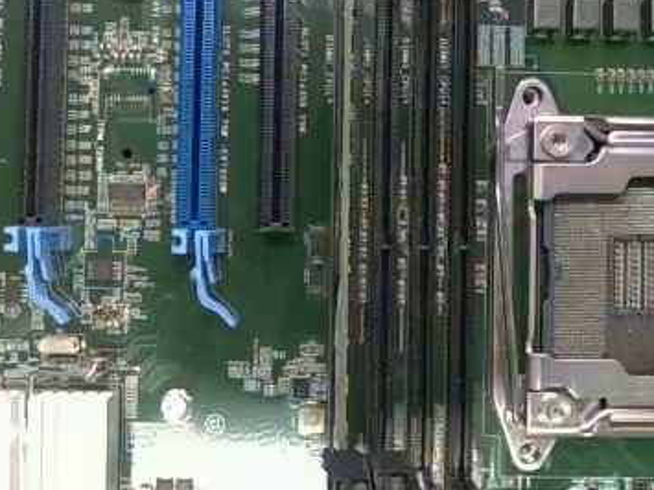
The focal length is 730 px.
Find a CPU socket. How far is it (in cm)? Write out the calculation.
Pixel: (642, 303)
Edges: (645, 434), (648, 118)
Span in the image = sqrt((648 - 645)^2 + (434 - 118)^2) = 316 px
Real span ≈ 8.2 cm
Distance from the camera = focal length * real span / span in the image = 730 * 8.2 / 316 = 18.9 cm
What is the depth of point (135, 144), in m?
0.19
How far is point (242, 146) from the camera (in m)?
0.19
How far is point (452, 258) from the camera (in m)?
0.19
